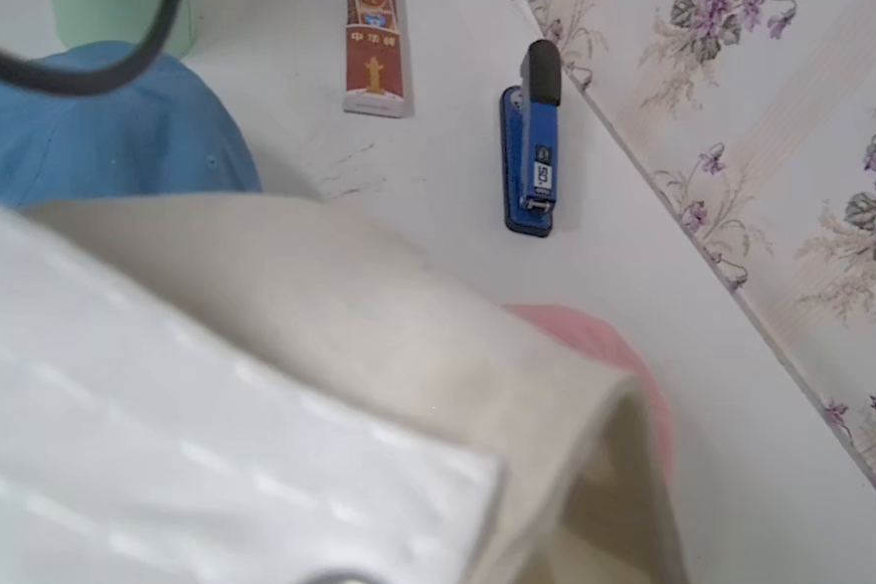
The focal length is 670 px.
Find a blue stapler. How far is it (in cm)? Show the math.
Location: (530, 103)
Edge pixels: (524, 232), (532, 43)
Size in pixels = √((532 - 524)² + (232 - 43)²) = 189 px
Real size ≈ 15.1 cm
Depth = focal length × real size / size in pixels = 670 × 15.1 / 189 = 53.5 cm
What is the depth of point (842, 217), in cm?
48.0
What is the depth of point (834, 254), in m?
0.49
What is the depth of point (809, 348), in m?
0.52
